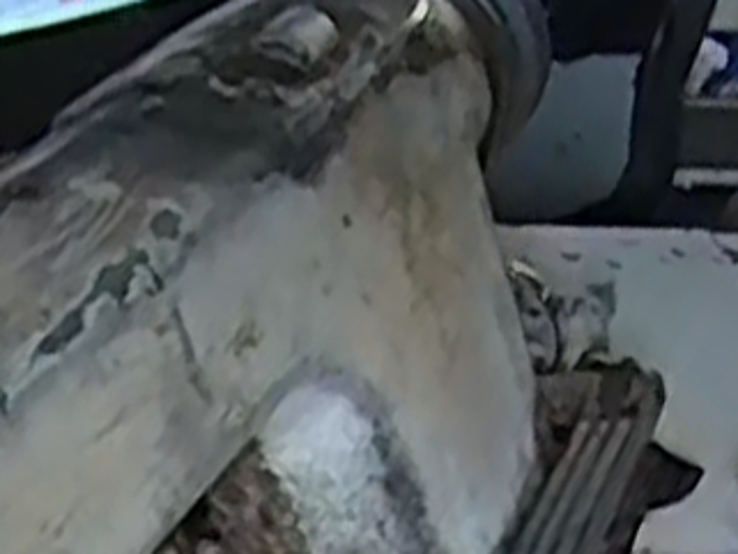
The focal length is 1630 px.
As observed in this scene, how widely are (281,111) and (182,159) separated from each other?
0.138 ft

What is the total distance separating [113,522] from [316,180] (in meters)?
0.122

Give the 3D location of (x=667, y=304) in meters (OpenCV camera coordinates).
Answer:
(0.141, 0.013, 0.759)

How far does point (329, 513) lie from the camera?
0.497 m

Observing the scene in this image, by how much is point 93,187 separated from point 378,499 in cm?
15.2

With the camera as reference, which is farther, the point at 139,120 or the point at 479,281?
the point at 479,281

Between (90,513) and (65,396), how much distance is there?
0.026 meters

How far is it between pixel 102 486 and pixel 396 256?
15.6 cm

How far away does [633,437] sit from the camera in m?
0.572

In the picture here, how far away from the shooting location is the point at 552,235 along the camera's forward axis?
2.629 feet

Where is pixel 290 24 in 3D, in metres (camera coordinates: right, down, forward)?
(-0.021, -0.070, 0.464)

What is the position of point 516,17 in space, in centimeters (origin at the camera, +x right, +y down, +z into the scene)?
(5.3, -9.3, 58.5)

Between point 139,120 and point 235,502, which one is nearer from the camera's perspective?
point 139,120

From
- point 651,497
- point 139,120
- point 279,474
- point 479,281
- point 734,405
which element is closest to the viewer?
point 139,120

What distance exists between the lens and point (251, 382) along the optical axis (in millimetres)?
411

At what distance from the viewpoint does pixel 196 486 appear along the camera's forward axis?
38.8 cm

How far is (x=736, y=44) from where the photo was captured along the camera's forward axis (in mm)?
2691

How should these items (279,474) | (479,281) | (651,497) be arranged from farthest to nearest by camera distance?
(651,497) > (479,281) > (279,474)

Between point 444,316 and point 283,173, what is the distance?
0.108 m

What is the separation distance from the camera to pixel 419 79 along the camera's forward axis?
1.653 feet

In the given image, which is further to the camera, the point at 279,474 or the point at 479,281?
the point at 479,281

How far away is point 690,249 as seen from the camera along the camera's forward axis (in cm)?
76.5

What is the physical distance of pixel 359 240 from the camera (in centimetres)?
46.3
